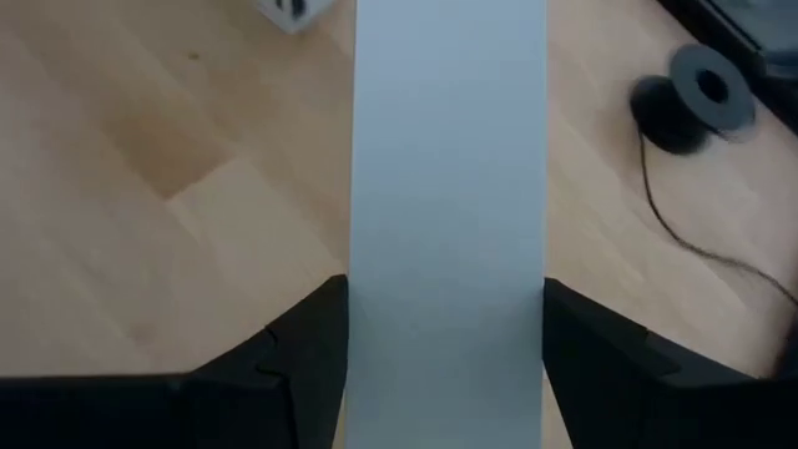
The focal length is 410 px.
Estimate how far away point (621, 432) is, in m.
0.068
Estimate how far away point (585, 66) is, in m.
0.295
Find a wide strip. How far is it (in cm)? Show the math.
Pixel: (450, 187)
Opposite edges: (351, 223), (544, 225)
Span in pixels = √((544 - 351)² + (225 - 223)²) = 193 px
True span ≈ 4.9 cm
Depth = focal length × true span / span in pixels = 410 × 4.9 / 193 = 10.4 cm
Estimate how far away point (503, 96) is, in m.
0.103
